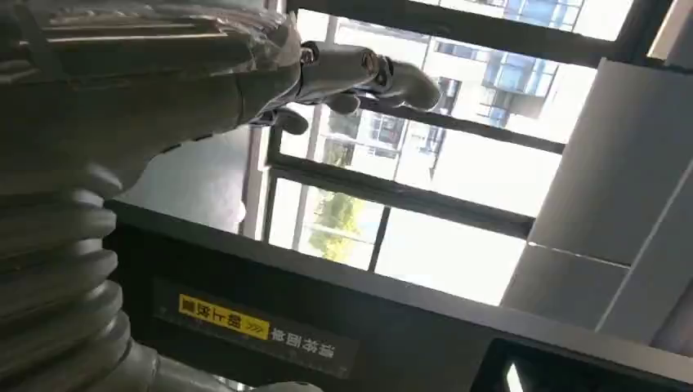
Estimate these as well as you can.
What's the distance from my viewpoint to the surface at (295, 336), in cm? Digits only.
32.0

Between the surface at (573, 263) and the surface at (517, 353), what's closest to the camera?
surface at (517, 353)

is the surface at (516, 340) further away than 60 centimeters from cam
No.

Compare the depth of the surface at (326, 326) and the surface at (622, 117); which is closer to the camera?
surface at (326, 326)

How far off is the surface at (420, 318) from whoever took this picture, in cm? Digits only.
28.8

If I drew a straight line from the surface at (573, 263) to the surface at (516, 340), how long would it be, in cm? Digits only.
213.2

